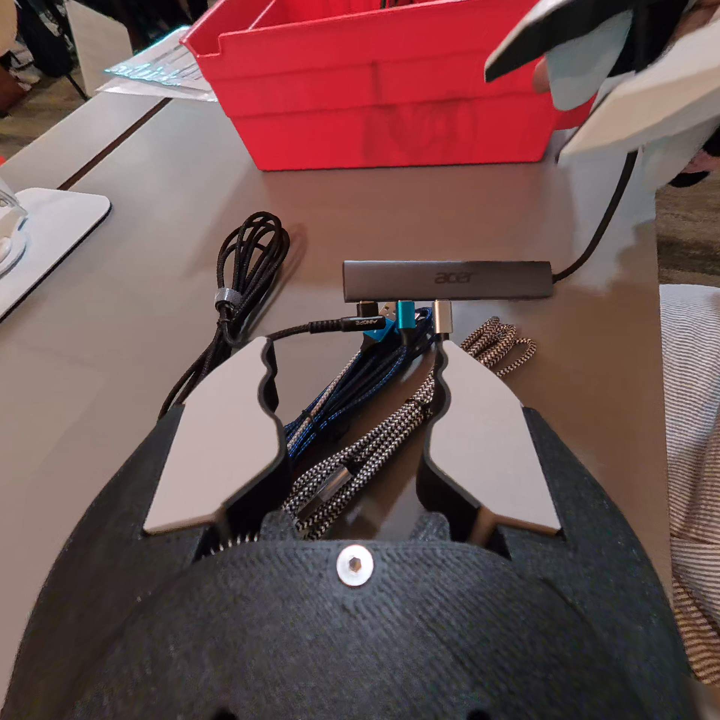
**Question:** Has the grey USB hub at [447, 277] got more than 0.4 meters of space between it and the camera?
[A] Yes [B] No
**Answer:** [B]

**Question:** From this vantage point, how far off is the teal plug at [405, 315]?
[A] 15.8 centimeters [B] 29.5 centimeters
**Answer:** [A]

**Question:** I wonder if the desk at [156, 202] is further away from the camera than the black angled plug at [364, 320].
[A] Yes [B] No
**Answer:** [A]

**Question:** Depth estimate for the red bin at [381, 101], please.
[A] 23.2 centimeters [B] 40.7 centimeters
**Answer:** [A]

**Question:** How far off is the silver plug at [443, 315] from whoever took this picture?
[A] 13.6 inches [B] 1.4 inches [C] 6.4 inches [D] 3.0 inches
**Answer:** [C]

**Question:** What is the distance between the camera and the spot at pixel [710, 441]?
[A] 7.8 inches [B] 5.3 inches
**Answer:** [A]

